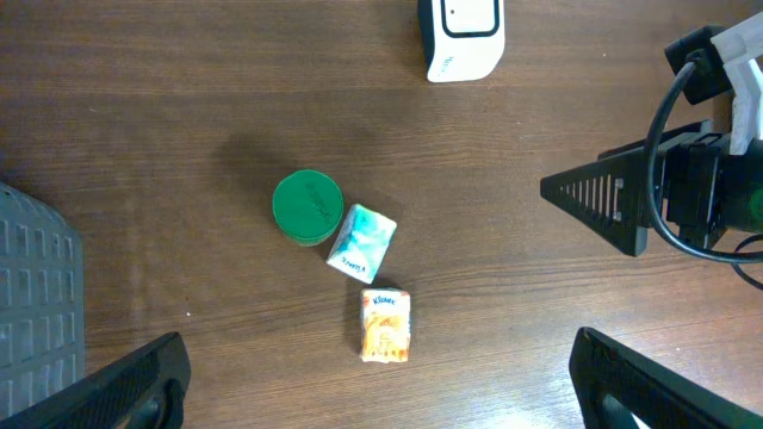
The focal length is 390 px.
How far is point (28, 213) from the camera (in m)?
0.291
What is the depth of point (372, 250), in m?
0.422
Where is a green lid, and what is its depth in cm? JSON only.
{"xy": [308, 201], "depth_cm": 36.3}
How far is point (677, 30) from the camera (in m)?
0.606
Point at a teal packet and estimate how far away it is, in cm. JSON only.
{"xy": [366, 231], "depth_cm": 42.1}
